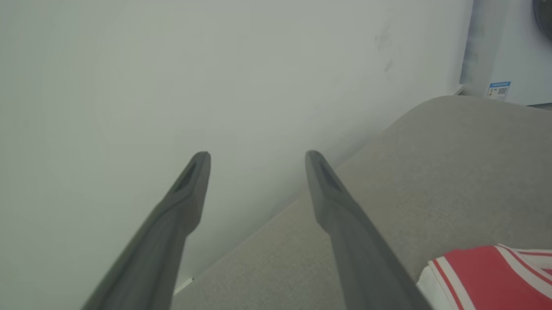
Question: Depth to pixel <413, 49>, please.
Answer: 70.1 centimetres

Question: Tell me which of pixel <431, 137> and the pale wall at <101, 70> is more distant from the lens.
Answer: pixel <431, 137>

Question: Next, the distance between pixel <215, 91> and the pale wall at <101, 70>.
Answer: 16.5 centimetres

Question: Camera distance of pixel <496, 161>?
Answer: 36.5 centimetres

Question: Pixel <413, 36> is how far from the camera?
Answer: 67.6 centimetres

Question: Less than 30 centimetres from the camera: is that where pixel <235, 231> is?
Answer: nope

